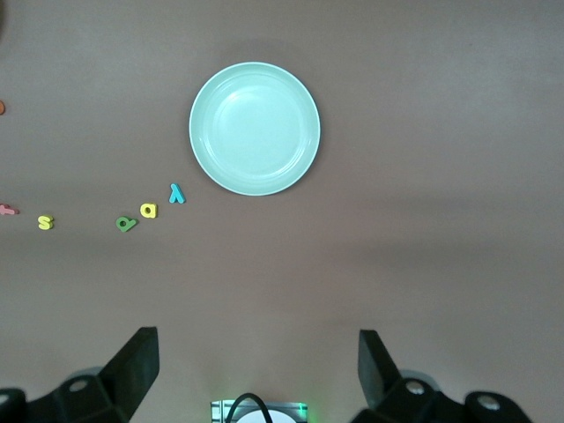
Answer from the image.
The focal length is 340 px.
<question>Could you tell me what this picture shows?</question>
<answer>A pale turquoise plate and several small colourful letter-shaped pieces lie on a grey-brown surface, with black mechanical parts and a partly visible object with a dark curved loop along the bottom edge.</answer>
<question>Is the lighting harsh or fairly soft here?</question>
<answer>Fairly soft and a bit dim</answer>
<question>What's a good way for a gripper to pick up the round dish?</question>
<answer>Grip it gently by the rim</answer>
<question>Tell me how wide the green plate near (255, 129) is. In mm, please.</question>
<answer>200 mm</answer>
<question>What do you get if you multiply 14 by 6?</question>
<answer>Multiplying 14 by 6 gives 84.</answer>
